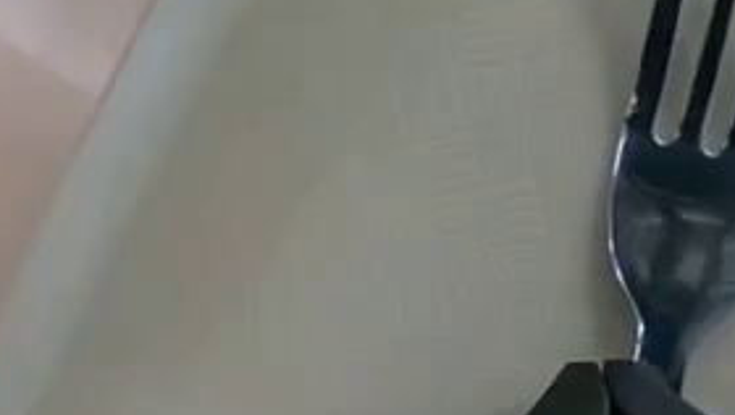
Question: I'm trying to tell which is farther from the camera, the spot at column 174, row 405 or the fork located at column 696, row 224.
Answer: spot at column 174, row 405

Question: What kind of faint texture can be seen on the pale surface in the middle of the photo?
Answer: fine woven-looking lines

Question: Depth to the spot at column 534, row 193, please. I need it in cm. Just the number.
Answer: 10.8

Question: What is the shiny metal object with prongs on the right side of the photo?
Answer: a fork

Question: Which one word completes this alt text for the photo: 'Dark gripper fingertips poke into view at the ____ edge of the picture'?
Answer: bottom

